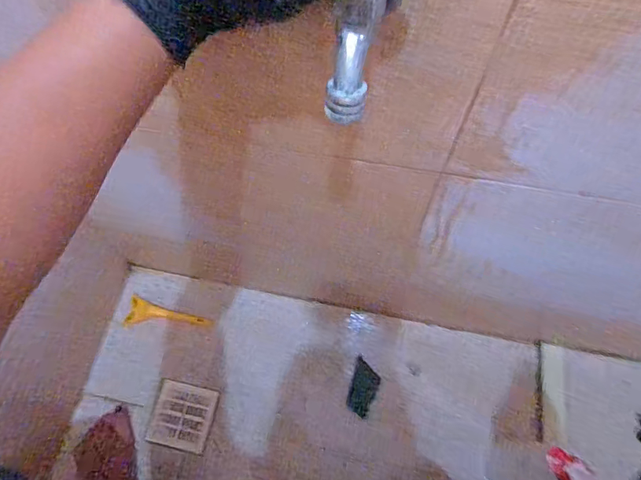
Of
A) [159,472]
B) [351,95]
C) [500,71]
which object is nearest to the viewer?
[351,95]

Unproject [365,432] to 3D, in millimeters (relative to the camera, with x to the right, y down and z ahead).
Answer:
(73, 316, 759)

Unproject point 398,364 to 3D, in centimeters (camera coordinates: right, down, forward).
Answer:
(13.3, 21.4, 79.2)

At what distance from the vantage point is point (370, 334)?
0.798 metres

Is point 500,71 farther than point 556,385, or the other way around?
point 556,385

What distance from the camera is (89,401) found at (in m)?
0.738

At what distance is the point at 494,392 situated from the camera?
758mm

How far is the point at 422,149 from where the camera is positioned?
1.272 ft

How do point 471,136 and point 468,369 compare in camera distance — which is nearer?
point 471,136

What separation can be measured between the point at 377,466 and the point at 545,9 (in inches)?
27.21

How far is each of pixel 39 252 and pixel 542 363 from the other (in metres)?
0.781

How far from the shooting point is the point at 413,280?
2.607 ft

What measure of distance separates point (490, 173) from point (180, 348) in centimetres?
60.5

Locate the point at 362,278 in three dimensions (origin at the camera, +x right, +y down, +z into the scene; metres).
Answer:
(0.073, 0.069, 0.819)

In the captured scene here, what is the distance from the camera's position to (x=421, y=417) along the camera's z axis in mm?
764

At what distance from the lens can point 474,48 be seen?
0.290 m

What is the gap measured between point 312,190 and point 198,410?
42.1cm

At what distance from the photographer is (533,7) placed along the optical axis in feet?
0.834

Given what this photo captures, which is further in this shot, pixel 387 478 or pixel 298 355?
pixel 298 355

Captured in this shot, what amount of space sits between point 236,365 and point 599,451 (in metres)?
0.579

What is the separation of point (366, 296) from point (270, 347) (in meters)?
0.194

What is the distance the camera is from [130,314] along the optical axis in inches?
31.56

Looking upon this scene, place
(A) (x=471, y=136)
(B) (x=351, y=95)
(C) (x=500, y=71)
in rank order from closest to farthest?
1. (B) (x=351, y=95)
2. (C) (x=500, y=71)
3. (A) (x=471, y=136)
